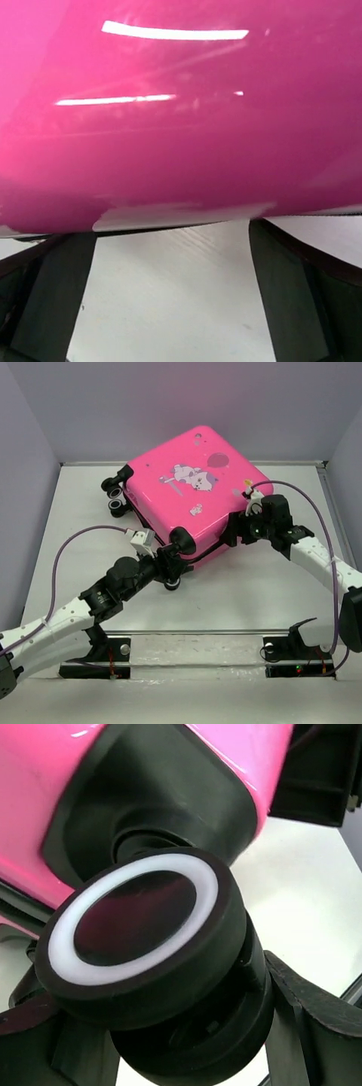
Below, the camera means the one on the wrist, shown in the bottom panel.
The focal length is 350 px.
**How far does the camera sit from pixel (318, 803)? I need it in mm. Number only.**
234

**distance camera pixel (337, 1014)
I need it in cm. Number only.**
7.8

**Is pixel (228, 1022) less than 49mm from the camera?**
No.

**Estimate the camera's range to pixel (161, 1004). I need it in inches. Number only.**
3.1

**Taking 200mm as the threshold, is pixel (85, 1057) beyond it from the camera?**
No.

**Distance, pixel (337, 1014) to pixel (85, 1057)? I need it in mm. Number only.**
65

